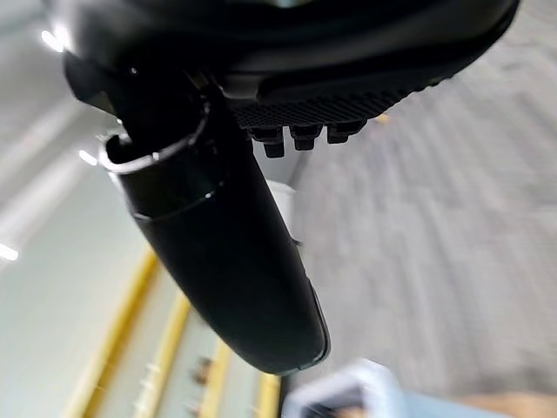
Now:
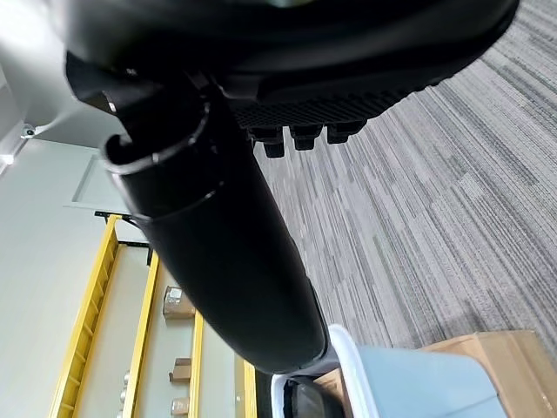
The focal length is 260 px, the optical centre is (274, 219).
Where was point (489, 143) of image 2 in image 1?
out of view
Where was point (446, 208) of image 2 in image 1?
[522, 243]
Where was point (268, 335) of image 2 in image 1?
on the gripper
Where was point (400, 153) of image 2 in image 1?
[468, 176]
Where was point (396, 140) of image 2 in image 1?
[463, 162]
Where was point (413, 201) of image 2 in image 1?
[480, 231]
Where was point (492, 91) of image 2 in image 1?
out of view
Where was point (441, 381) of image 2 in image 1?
out of view
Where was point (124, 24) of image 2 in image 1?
on the gripper
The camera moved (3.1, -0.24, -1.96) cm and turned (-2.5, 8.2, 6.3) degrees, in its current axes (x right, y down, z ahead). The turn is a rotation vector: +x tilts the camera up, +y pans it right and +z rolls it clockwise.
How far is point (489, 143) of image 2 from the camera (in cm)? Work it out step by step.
In image 1: out of view, so can't triangulate
Depth ~ 66.4 cm
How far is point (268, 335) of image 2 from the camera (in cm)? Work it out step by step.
In image 1: it moves with the camera, so can't triangulate
Depth ~ 7.8 cm
